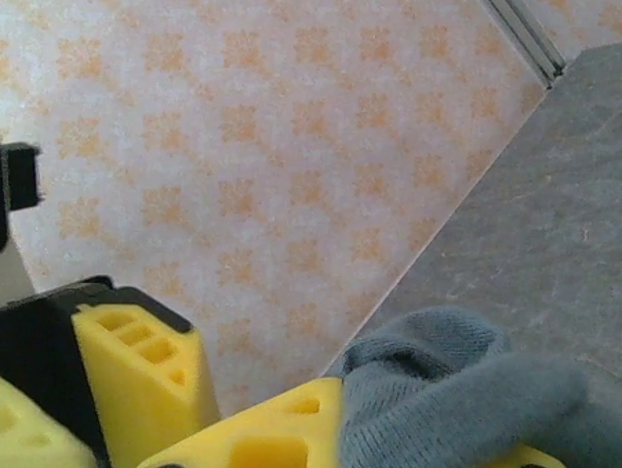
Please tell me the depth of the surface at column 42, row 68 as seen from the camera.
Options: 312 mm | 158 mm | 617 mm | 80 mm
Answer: 617 mm
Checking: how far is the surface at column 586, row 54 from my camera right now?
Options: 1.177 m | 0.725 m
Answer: 0.725 m
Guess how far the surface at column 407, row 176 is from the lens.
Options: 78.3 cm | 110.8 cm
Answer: 78.3 cm
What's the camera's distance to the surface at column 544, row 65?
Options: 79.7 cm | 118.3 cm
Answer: 79.7 cm
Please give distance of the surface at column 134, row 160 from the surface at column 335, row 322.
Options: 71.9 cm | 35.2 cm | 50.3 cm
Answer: 35.2 cm
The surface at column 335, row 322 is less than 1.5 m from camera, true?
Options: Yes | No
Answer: Yes
